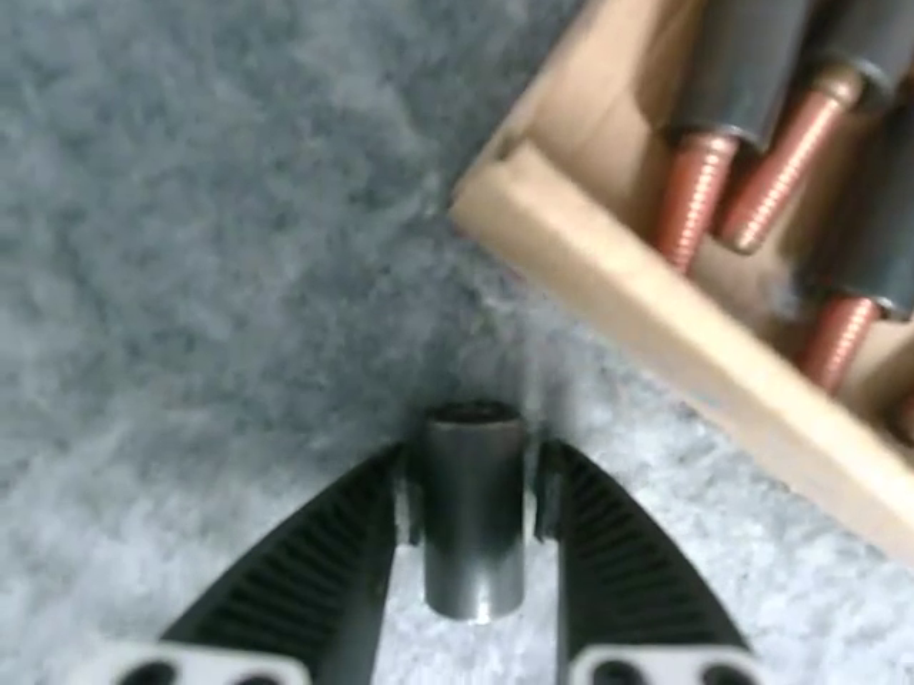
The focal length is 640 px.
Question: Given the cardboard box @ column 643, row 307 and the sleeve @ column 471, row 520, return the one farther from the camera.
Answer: the sleeve

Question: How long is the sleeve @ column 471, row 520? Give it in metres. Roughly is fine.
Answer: roughly 0.03m

